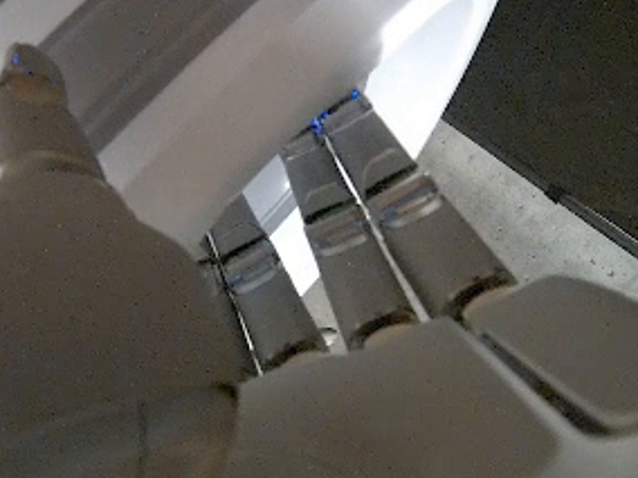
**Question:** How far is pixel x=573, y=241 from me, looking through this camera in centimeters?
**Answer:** 97.7

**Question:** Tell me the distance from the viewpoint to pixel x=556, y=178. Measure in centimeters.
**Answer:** 88.8

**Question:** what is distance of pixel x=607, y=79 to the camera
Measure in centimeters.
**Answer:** 63.9

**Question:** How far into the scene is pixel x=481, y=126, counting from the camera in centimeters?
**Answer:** 91.4

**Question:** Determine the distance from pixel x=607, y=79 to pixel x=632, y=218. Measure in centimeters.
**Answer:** 26.9

